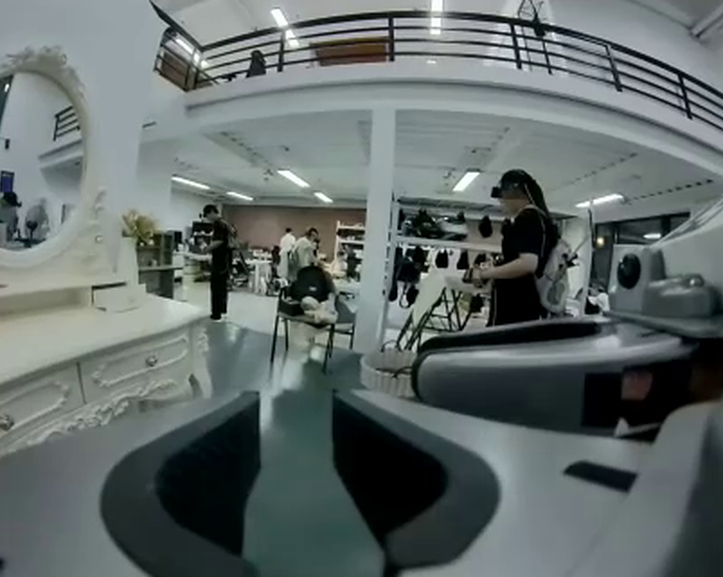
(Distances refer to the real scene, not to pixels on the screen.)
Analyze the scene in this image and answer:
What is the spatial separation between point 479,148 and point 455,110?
1.594 metres

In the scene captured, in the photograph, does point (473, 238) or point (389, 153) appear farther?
point (473, 238)

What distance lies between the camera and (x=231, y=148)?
340.4 centimetres

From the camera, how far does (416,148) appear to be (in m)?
3.623

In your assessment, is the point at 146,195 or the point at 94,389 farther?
the point at 146,195

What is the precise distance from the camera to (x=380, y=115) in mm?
2259

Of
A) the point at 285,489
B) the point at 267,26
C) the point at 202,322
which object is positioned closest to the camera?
the point at 202,322

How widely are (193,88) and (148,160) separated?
136.1cm

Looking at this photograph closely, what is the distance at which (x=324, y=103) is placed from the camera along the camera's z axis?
7.476 ft

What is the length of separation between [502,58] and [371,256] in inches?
97.70

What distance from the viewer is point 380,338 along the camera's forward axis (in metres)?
2.663

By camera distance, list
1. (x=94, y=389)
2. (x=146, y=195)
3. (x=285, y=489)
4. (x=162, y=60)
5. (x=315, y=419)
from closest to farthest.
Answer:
(x=94, y=389), (x=285, y=489), (x=315, y=419), (x=162, y=60), (x=146, y=195)

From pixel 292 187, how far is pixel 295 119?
2192 mm

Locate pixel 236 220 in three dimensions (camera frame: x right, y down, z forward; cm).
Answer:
(-248.4, -137.7, 491.9)

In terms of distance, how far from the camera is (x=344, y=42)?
2287mm

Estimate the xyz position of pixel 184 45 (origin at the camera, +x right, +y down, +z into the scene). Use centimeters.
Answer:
(-208.2, -311.5, 215.1)

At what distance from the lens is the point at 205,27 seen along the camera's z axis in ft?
7.158

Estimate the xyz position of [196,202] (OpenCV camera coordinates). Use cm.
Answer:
(-308.1, -164.1, 433.3)

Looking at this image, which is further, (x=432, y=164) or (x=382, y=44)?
(x=432, y=164)

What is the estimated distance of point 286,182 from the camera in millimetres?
4468

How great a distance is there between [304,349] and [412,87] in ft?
8.832

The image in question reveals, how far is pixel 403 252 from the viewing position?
2.784 metres

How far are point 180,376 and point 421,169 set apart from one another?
14.450 ft
